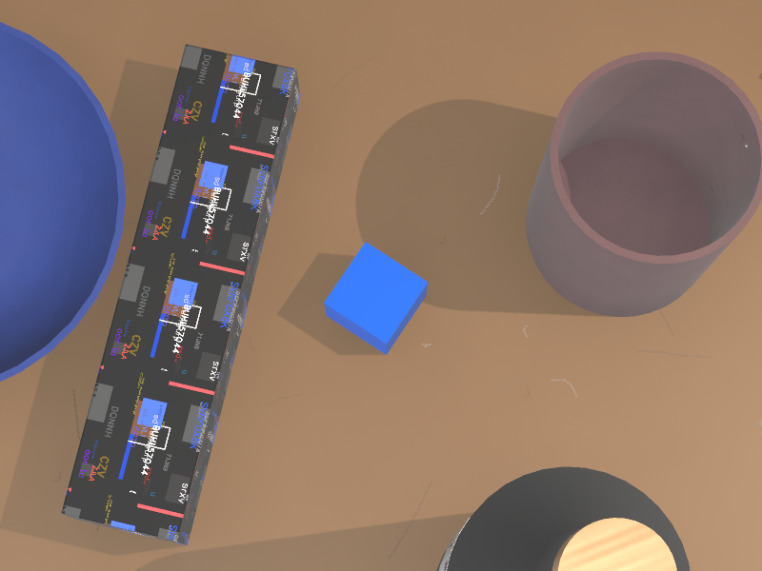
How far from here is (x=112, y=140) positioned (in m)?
0.744

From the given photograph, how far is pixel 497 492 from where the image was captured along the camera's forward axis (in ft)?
1.865

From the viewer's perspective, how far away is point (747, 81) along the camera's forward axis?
0.788 metres

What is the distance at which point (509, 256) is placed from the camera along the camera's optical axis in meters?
0.774

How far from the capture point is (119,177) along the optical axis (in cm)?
74.1

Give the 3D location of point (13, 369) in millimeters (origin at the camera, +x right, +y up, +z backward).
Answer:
(-147, -34, -726)

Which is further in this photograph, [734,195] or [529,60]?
[529,60]

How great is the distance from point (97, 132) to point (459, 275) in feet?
0.537

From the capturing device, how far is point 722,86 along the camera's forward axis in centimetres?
67.3

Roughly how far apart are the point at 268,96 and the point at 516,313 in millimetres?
140

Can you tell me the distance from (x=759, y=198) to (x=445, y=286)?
16.0 centimetres

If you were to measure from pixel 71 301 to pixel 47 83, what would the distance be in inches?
3.71

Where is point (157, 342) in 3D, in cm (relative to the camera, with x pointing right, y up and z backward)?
(-9.0, -2.3, -72.6)

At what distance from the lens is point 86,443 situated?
28.28 inches

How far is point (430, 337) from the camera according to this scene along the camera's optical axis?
767 mm

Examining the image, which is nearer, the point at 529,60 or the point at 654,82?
the point at 654,82

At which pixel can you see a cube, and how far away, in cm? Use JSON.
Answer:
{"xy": [375, 298], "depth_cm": 73.9}
